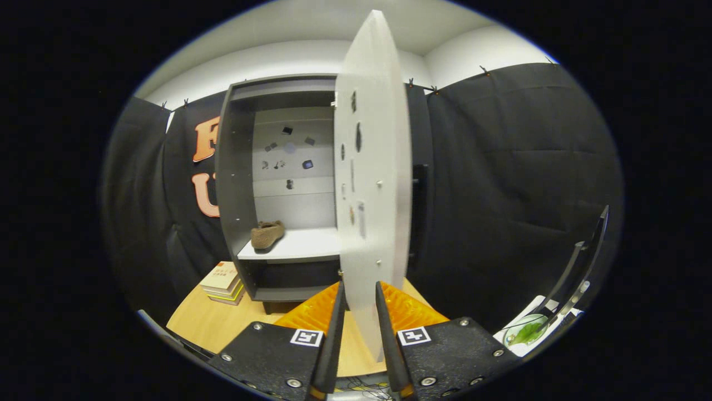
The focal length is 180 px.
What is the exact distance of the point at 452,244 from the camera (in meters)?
1.02

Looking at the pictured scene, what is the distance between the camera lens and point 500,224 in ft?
2.45

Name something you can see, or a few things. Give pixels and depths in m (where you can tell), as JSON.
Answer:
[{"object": "single brown shoe", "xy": [267, 234], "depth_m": 0.464}, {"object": "shoe cabinet", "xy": [239, 184], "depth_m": 0.501}, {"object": "dark handle", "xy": [421, 195]}, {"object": "wooden table", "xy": [206, 326]}, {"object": "small round dish", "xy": [525, 331]}, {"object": "dark slanted stand", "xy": [581, 267]}]

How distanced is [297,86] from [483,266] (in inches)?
50.70

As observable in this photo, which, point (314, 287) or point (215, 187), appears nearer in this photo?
point (314, 287)

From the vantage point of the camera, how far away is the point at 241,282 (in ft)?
1.86

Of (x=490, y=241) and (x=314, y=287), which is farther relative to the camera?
(x=490, y=241)

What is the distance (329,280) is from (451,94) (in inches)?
53.08

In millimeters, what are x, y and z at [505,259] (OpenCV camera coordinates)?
(776, 316, 711)

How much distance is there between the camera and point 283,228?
61.3 centimetres

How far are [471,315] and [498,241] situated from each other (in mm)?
629

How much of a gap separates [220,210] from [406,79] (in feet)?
4.17

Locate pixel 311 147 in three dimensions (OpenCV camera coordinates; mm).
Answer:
(-205, -284, 691)

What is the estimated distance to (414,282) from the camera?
1.05 meters

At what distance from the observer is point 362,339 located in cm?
40.9

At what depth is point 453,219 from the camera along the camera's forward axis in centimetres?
101.0

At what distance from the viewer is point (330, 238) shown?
59.5cm

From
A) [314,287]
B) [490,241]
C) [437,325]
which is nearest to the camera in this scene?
[437,325]
